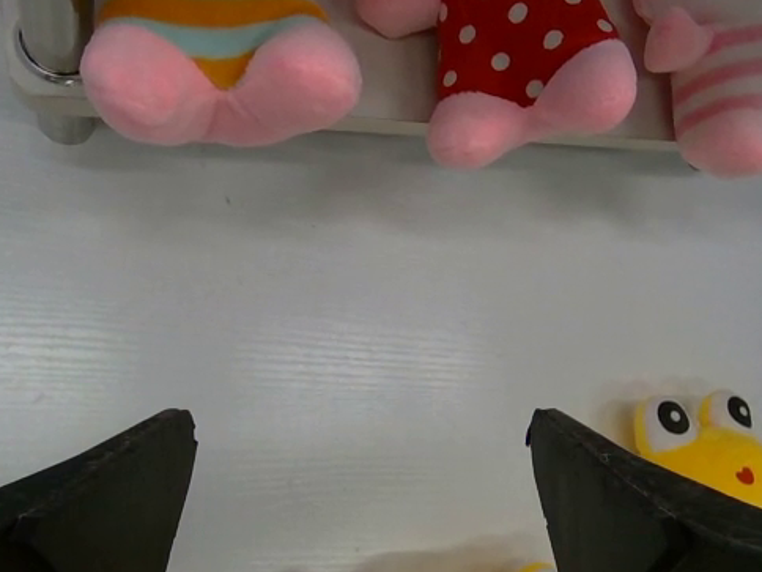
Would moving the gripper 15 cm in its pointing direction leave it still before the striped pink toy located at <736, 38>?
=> Yep.
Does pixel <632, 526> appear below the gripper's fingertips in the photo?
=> Yep.
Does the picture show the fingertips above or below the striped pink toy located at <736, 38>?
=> In the picture, the fingertips are below the striped pink toy located at <736, 38>.
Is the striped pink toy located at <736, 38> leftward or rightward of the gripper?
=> Looks like right.
